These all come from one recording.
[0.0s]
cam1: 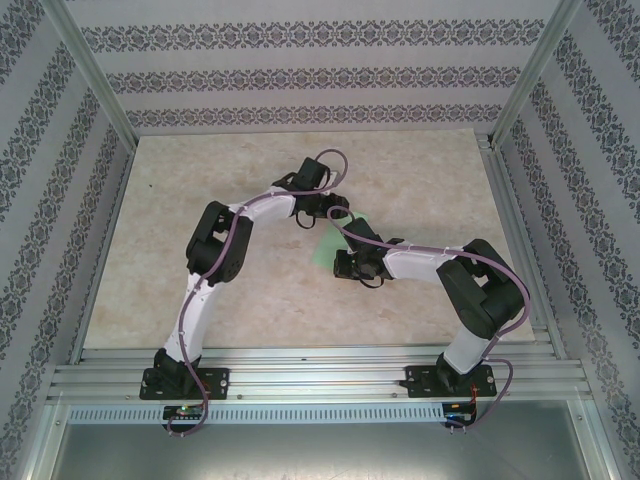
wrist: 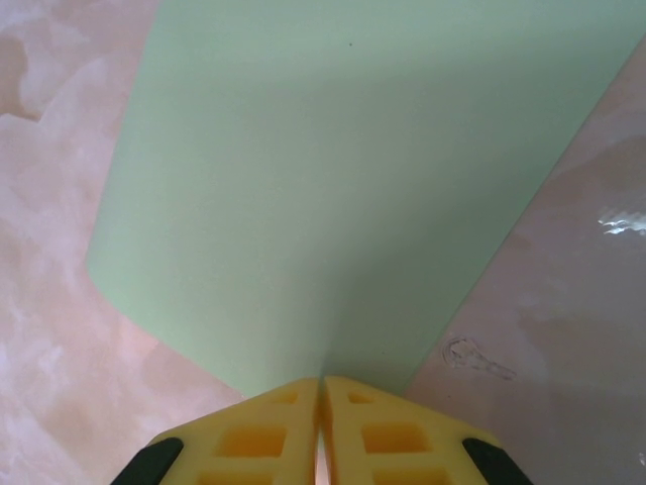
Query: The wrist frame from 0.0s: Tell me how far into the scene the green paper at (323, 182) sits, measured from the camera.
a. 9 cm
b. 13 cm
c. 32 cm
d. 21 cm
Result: a.
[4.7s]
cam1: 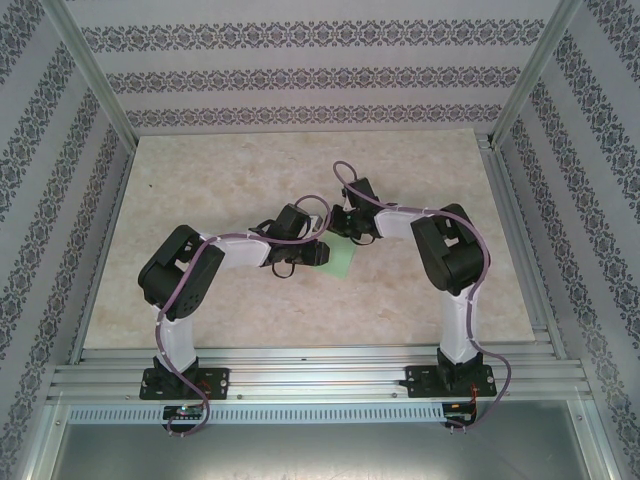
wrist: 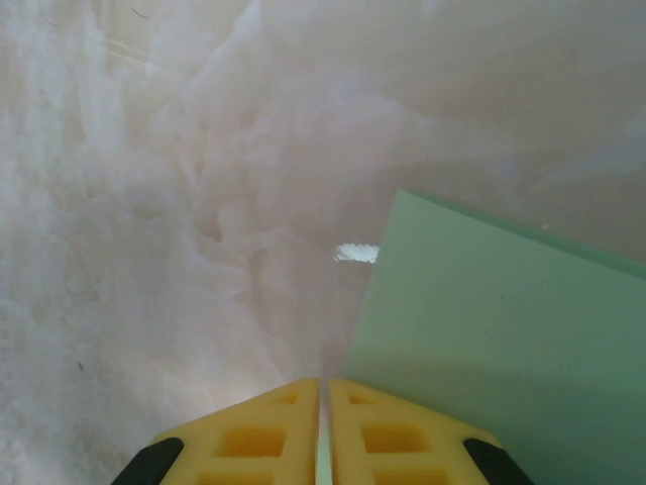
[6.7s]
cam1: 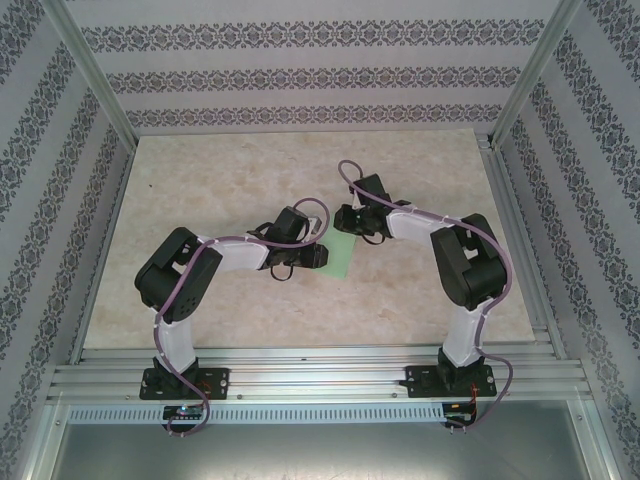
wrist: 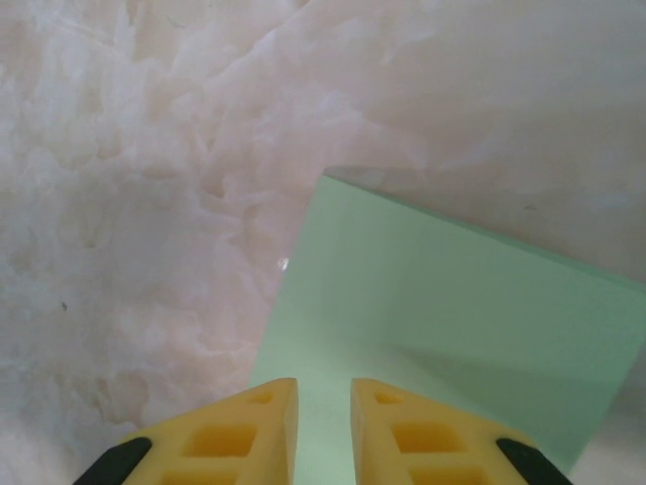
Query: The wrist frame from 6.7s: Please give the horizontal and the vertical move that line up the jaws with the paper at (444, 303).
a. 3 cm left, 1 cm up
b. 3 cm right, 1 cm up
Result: b.
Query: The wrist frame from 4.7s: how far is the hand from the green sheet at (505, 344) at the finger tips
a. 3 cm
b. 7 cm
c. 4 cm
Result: c.
